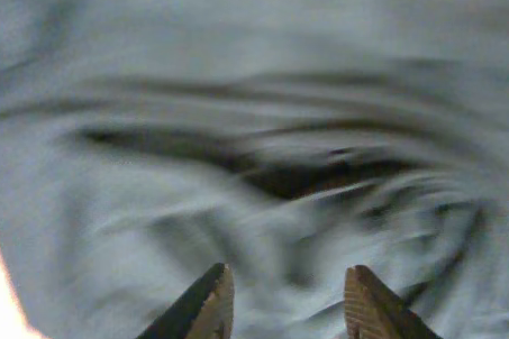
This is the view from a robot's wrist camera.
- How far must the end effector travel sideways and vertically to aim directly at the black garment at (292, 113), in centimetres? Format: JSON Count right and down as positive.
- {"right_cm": 0.2, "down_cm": -1.3}
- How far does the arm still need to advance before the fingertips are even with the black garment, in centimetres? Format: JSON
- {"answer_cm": 9.8}
